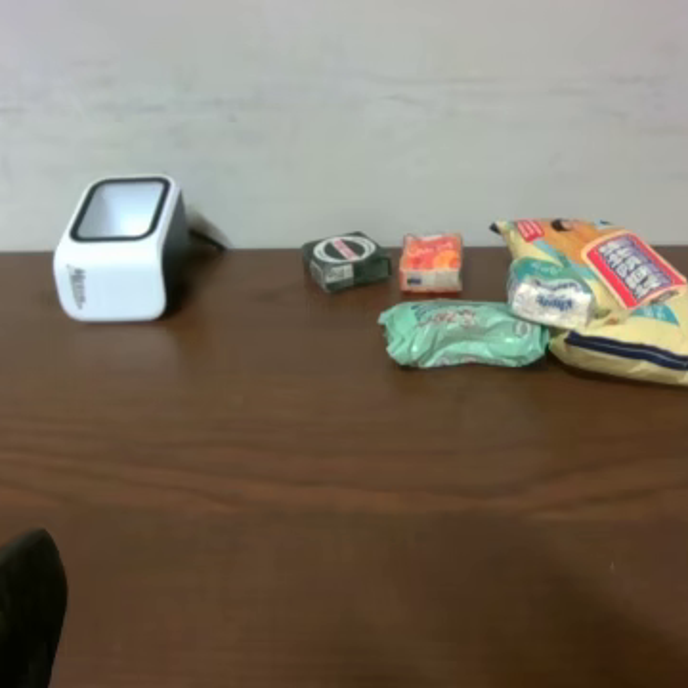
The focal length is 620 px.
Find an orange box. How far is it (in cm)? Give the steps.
Pixel: (430, 264)
Endpoints: (400, 262), (461, 262)
Size in the image = 461 − 400 = 61 px
True size ≈ 5.0 cm
Distance from the camera = focal length × true size / size in the image = 620 × 5.0 / 61 = 50.8 cm
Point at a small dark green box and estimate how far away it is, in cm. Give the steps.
Pixel: (346, 258)
Endpoints: (308, 270), (382, 252)
Size in the image = √((382 − 308)² + (270 − 252)²) = 76 px
True size ≈ 6.5 cm
Distance from the camera = focal length × true size / size in the image = 620 × 6.5 / 76 = 53.0 cm
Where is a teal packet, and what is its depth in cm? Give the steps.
Pixel: (444, 333)
Endpoints: (385, 335), (545, 332)
Size in the image = √((545 − 385)² + (335 − 332)²) = 160 px
True size ≈ 10.5 cm
Distance from the camera = focal length × true size / size in the image = 620 × 10.5 / 160 = 40.7 cm
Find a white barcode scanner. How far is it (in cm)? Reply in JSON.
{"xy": [121, 255], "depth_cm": 47.2}
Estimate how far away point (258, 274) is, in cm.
57.2
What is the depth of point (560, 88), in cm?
51.5
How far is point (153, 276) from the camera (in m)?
0.48
